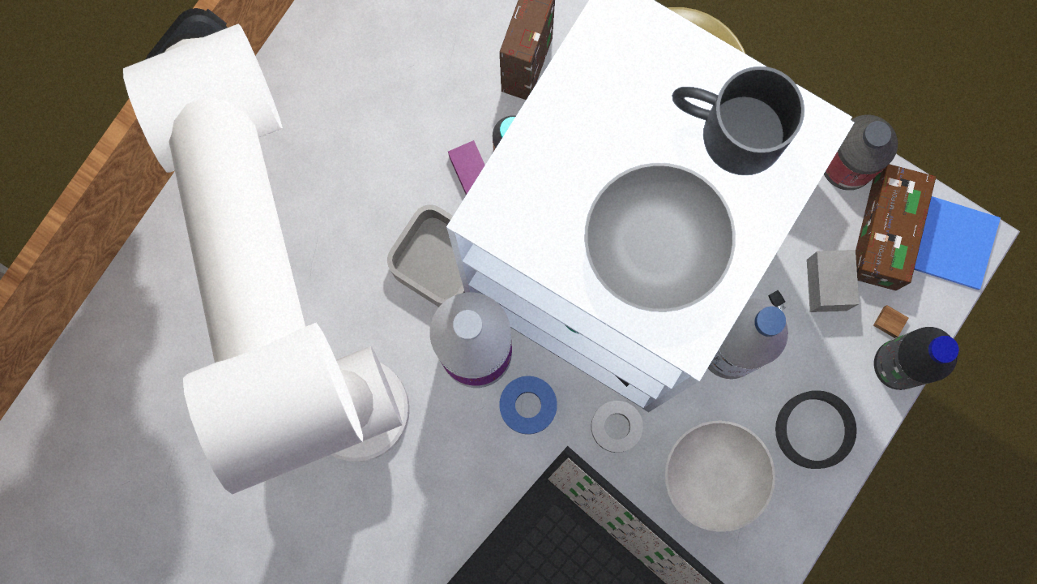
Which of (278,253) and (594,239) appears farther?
(594,239)

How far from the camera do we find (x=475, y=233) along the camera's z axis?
131.4 centimetres

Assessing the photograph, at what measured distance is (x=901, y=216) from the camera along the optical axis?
1770 millimetres

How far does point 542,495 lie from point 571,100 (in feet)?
2.04

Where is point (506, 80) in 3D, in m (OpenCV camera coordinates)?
(-0.014, -0.260, 1.806)

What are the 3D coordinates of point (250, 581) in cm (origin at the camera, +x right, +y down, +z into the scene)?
(-32.5, 35.2, 178.5)

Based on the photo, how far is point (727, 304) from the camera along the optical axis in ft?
4.28

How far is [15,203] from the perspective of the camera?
2731 millimetres

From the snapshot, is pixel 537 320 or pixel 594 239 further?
pixel 537 320

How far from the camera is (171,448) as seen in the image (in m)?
1.81

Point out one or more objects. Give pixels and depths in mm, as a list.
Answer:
- plug [777,300]: 1822 mm
- bottle [472,339]: 1526 mm

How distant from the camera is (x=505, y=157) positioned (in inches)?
52.08

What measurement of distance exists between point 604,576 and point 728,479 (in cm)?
19.2

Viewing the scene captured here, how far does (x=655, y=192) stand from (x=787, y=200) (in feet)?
0.40

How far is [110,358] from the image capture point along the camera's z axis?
1.82 m

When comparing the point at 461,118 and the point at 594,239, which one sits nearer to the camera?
the point at 594,239

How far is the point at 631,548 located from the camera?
1.75 metres

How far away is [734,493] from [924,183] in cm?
44.0
